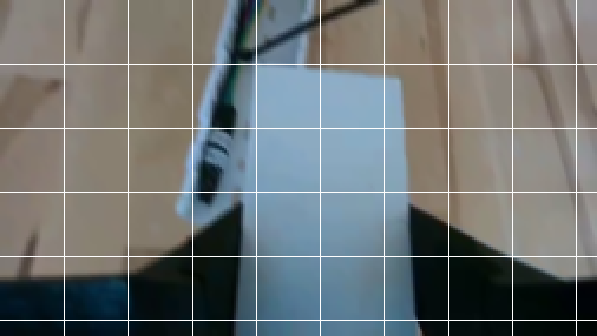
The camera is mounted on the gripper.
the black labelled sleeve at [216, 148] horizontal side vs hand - Left.
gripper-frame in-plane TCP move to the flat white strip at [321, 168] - 0.004 metres left, 0.024 metres up.
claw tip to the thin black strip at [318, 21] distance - 0.189 metres.
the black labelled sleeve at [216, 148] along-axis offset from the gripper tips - 0.081 metres.
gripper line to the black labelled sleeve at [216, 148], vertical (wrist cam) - 0.002 metres up.
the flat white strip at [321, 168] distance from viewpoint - 0.089 metres.
